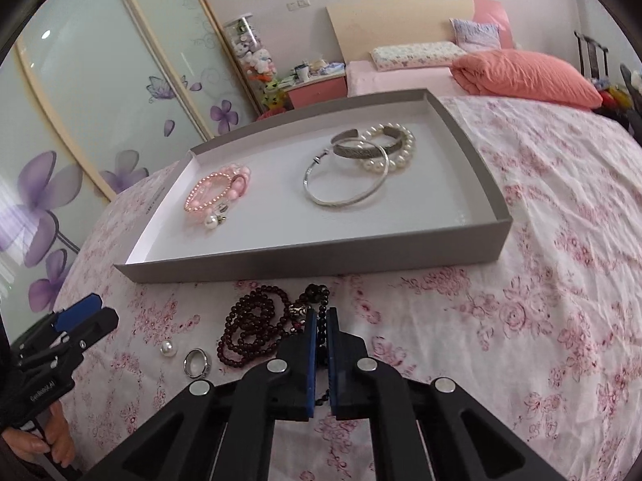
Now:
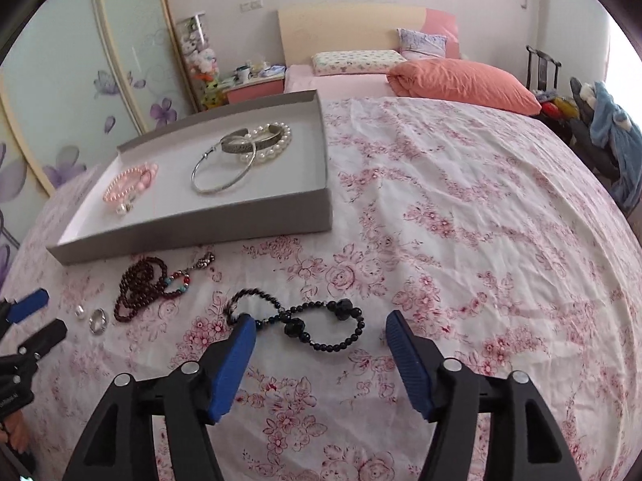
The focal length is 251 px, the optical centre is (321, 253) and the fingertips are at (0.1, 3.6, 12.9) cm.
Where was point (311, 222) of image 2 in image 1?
[484, 253]
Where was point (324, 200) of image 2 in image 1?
[504, 230]
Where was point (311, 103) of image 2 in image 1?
[421, 103]
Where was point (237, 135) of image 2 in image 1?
[349, 136]
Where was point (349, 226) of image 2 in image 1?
[510, 255]
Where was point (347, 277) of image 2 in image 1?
[519, 316]
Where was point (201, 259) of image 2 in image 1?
[346, 293]
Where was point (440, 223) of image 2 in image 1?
[581, 250]
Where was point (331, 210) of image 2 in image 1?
[504, 240]
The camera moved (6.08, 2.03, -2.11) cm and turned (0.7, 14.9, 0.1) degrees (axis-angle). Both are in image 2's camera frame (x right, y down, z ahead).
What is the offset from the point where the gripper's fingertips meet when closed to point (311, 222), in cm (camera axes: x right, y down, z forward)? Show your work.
Same point in image 1: (484, 253)
Lens distortion: too large to triangulate
Depth ≈ 15.3 cm
Right of the camera = (x - centre x) * depth / focal length = (311 - 321) * 15.3 / 251 = -0.6 cm
Down from the camera = (y - centre y) * depth / focal length = (222 - 253) * 15.3 / 251 = -1.9 cm
Offset = (right, down, depth) - fingertips = (-0.6, -1.9, 15.3) - (0.1, 3.6, 12.9) = (-0.7, -5.5, 2.4) cm
Between the fingers? no
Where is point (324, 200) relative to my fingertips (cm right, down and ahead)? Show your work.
Same point in image 1: (504, 230)
Lens distortion: too large to triangulate
Depth ≈ 14.0 cm
Right of the camera = (x - centre x) * depth / focal length = (324 - 321) * 14.0 / 251 = 0.2 cm
Down from the camera = (y - centre y) * depth / focal length = (200 - 253) * 14.0 / 251 = -3.0 cm
Offset = (right, down, depth) - fingertips = (0.2, -3.0, 14.0) - (0.1, 3.6, 12.9) = (0.1, -6.6, 1.1) cm
Between the fingers? no
